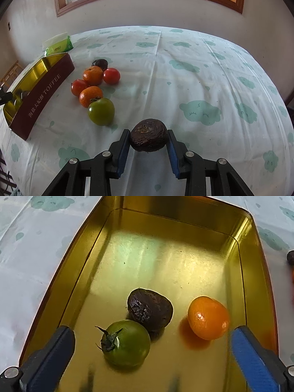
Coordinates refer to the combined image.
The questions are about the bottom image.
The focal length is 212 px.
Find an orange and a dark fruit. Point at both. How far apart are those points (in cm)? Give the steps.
Orange: pixel (207, 317), depth ≈ 16.7 cm
Dark fruit: pixel (150, 305), depth ≈ 16.4 cm
Offset in the image plane ≈ 4.9 cm
Depth offset = 16.7 - 16.4 = 0.3 cm
Distance = √(offset in the image plane² + depth offset²) = √(4.9² + 0.3²) = 4.9 cm
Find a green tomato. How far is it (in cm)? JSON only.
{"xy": [127, 342], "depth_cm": 14.2}
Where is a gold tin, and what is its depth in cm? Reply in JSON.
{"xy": [189, 200], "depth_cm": 25.0}
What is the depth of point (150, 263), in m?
0.228
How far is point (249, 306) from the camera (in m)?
0.204
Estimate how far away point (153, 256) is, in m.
0.235
